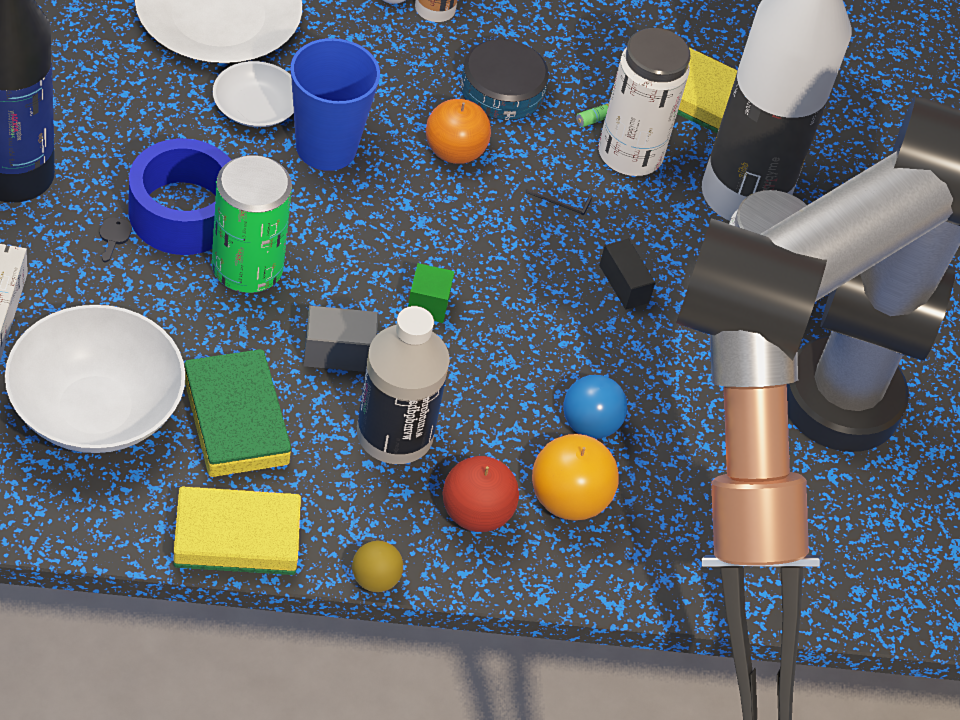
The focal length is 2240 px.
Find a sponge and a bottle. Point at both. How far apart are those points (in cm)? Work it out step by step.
Sponge: at (236, 413), depth ≈ 193.9 cm
Bottle: at (403, 389), depth ≈ 187.3 cm
Difference across the image ≈ 14.8 cm
Depth difference = 193.9 - 187.3 = 6.6 cm
Distance = √(difference across the image² + depth difference²) = √(14.8² + 6.6²) = 16.2 cm
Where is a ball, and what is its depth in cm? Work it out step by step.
Position in the image: (595, 406)
Edges: (595, 375), (595, 438)
Size in the image = 438 - 375 = 63 px
Physical size ≈ 5.5 cm
Distance from the camera = focal length × physical size / size in the image = 2240 × 5.5 / 63 = 195.6 cm
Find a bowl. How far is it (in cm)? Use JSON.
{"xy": [95, 378], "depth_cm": 196.7}
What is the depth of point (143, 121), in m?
2.16
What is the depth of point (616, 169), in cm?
219.4
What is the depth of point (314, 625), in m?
2.83
